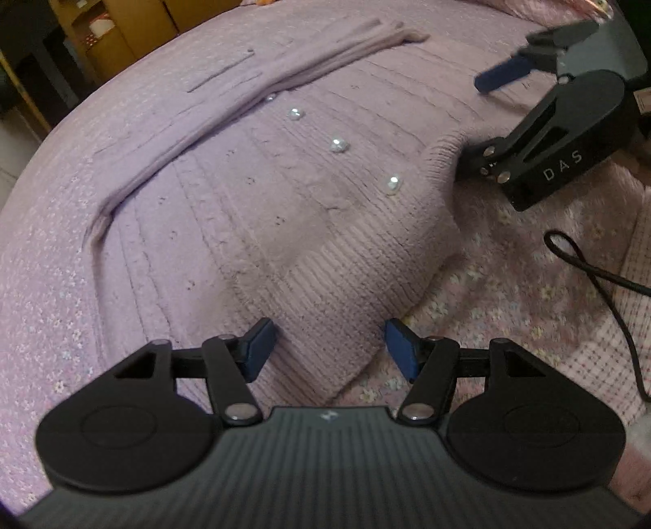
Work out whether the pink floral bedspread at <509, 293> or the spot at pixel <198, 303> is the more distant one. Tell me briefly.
the spot at pixel <198, 303>
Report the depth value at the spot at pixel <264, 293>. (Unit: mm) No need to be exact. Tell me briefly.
The camera is 154 mm from the spot at pixel <264, 293>.
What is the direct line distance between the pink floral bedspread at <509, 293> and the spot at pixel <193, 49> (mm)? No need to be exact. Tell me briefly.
About 862 mm apart.
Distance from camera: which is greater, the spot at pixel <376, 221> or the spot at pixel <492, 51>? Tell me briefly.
It's the spot at pixel <492, 51>.
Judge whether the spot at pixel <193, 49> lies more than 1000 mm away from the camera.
no
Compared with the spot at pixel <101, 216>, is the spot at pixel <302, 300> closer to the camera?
yes
